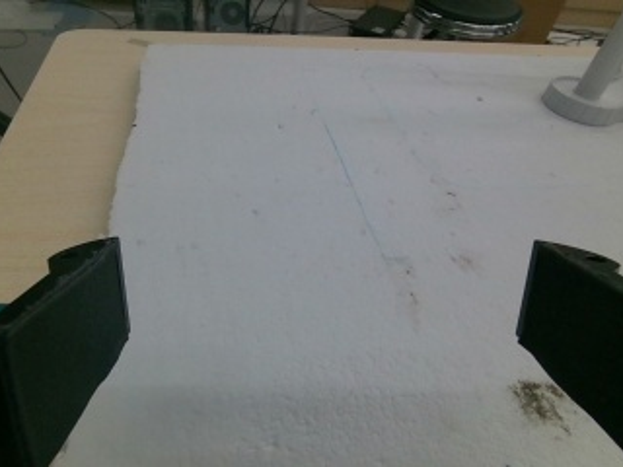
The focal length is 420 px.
**Question:** From where this photo was taken, how far away is the surface at (22,170), in centimeters? Just the number.
**Answer:** 25.4

**Question:** Compute the depth of the surface at (304,394) in camera coordinates. Give it in centimeters. Just the number.
**Answer:** 16.4

**Question:** Estimate how far from the lens the surface at (347,288) is. Give it in centimeters. Just the number.
**Answer:** 20.3

**Question:** Tell me which of the surface at (400,92) and the surface at (4,246) sits nearer to the lens.
**Answer:** surface at (4,246)

**Question:** The surface at (135,314) nearer to the lens than the surface at (82,24)? True or false?
**Answer:** true

**Question:** how far is it the surface at (22,170) to the surface at (347,288)
Give it in centimeters. Just the number.
**Answer:** 21.7

**Question:** The surface at (135,314) and the surface at (4,246): distance, in centimeters? Just the number.
**Answer:** 9.6

